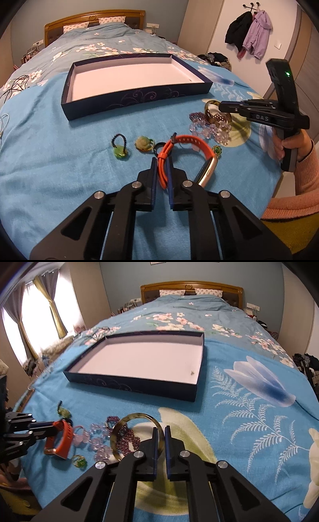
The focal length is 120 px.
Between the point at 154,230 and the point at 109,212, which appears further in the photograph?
the point at 154,230

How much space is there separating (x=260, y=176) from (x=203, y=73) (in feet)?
1.14

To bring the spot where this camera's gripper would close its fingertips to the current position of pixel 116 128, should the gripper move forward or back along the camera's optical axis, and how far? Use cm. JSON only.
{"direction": "forward", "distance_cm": 2.7}

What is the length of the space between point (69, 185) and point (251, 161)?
262 millimetres

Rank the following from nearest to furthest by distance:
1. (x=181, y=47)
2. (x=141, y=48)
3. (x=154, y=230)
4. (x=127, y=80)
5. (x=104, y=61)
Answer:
(x=154, y=230) → (x=127, y=80) → (x=104, y=61) → (x=141, y=48) → (x=181, y=47)

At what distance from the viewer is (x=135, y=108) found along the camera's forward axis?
19.0 centimetres

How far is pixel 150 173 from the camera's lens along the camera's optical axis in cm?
8.7

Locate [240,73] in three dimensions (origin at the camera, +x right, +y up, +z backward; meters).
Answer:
(1.094, 0.770, -1.304)

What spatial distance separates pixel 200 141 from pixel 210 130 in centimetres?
5.9

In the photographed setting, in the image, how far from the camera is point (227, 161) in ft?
0.51

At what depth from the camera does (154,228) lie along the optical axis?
88mm

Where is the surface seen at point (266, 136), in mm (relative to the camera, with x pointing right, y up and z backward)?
(253, -18, -214)

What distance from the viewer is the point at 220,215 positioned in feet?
0.16

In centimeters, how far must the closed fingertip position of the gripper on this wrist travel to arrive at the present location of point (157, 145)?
2.6

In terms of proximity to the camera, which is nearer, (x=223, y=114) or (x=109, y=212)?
(x=109, y=212)

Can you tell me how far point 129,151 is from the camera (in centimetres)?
14.0

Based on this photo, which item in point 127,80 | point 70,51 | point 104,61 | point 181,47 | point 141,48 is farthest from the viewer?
point 181,47

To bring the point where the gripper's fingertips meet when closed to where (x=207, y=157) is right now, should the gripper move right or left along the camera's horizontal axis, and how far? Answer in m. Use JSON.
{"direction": "right", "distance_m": 0.055}

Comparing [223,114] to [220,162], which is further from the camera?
[223,114]

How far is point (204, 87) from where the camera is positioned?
0.814 feet

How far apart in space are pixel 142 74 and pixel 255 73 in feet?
5.29

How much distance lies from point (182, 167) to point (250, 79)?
1716mm

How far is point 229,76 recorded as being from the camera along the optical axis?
1.425ft

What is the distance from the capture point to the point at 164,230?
0.09m

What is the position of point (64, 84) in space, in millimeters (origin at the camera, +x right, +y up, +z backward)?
(-221, 102, -201)

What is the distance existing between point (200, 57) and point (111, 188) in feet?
6.33

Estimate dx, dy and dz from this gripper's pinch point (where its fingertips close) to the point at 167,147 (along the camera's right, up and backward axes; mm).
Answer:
(8, 14, -5)
